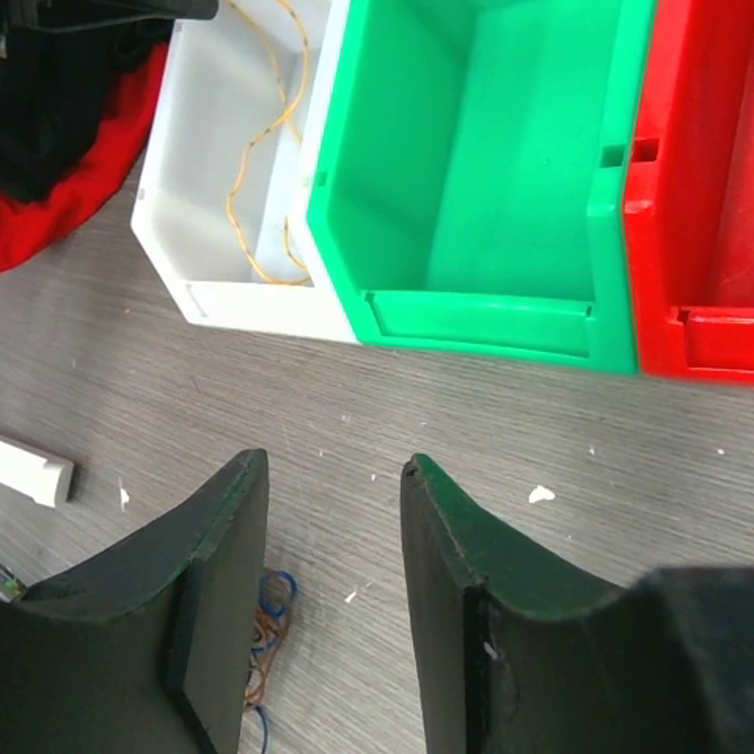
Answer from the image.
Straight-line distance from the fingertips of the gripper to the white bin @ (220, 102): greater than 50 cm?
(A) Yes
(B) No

B

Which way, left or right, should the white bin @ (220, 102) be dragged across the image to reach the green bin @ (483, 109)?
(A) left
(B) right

B

